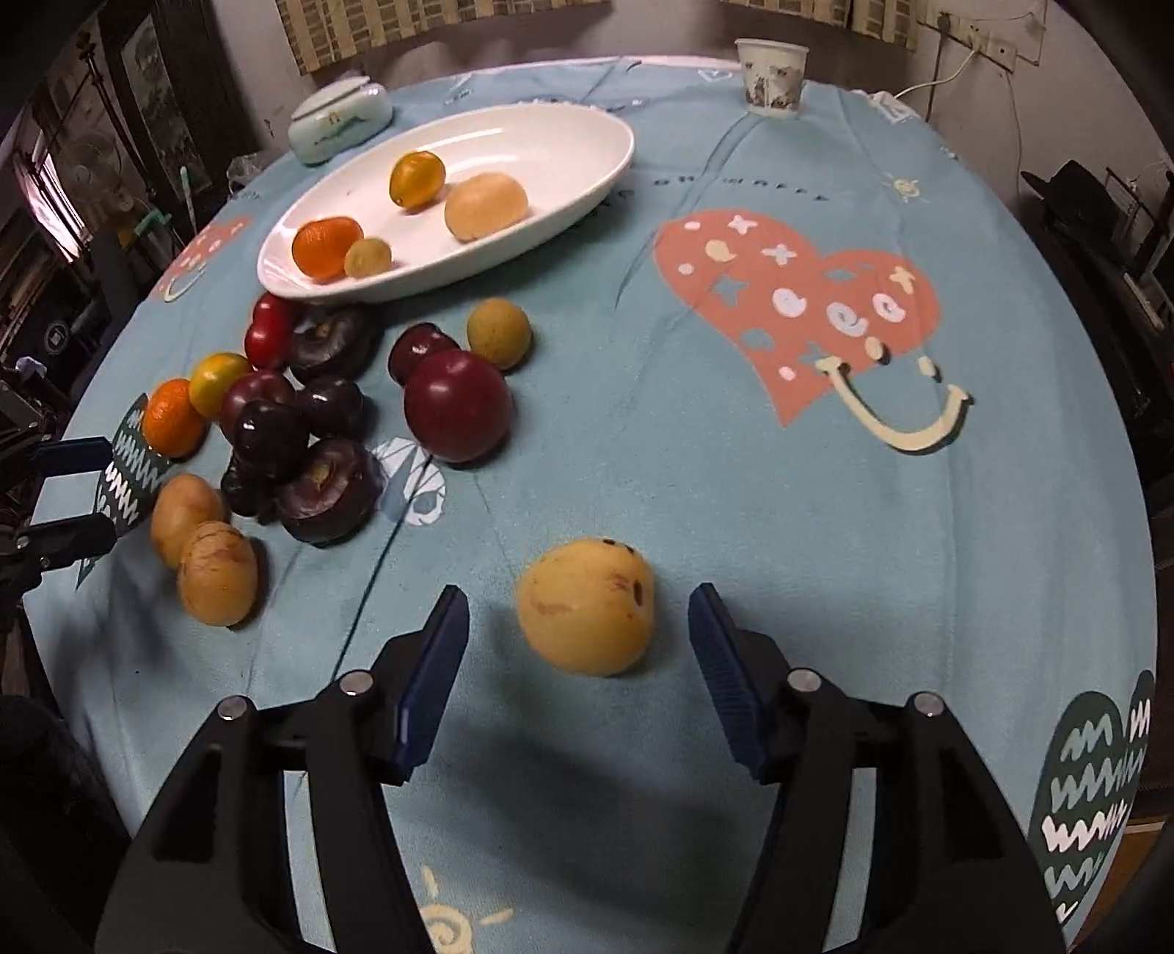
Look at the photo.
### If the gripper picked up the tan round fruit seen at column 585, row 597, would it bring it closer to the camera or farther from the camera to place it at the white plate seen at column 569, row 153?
Farther

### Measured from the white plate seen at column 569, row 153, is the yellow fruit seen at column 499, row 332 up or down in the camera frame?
Down

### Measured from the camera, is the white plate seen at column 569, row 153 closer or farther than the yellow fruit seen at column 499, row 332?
Farther

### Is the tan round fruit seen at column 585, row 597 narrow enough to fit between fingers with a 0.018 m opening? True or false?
False

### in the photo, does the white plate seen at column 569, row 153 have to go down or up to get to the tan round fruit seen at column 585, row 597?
Down

